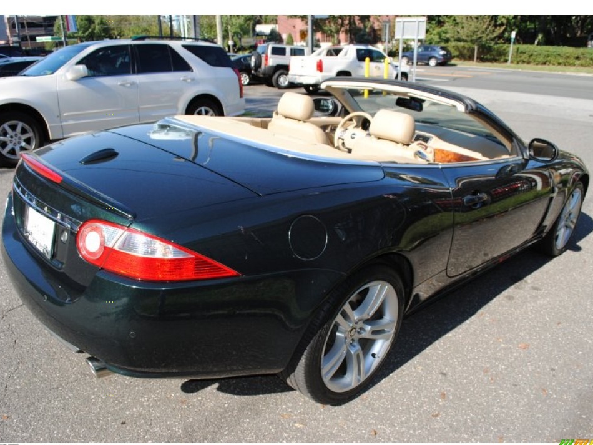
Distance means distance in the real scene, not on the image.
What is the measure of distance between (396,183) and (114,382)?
1.77m

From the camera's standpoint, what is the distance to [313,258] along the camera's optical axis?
7.10ft

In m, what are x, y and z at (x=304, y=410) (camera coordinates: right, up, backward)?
(0.04, -0.92, -2.55)

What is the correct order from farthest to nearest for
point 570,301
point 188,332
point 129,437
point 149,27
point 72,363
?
point 149,27, point 570,301, point 72,363, point 129,437, point 188,332

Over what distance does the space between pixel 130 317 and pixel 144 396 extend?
2.93ft

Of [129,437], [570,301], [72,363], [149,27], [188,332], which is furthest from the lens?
[149,27]

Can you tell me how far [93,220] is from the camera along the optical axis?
2021mm

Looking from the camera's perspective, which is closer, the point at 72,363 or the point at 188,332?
the point at 188,332

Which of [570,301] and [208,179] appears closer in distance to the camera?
[208,179]

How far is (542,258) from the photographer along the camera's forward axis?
4.56 metres

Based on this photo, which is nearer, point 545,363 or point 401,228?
point 401,228

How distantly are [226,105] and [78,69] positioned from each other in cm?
260

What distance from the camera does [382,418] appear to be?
252 cm

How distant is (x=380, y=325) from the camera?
2672 mm

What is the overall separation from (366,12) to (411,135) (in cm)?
449

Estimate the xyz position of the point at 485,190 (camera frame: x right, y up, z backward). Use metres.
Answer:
(1.13, 0.19, -3.11)

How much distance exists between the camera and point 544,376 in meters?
2.91

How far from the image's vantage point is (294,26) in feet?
227

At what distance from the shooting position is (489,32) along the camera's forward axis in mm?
44226

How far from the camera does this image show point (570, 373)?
9.66ft

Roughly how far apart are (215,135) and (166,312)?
131 cm

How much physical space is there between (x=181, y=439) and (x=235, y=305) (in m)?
0.79

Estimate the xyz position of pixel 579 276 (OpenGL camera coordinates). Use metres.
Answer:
(2.30, -0.44, -4.23)
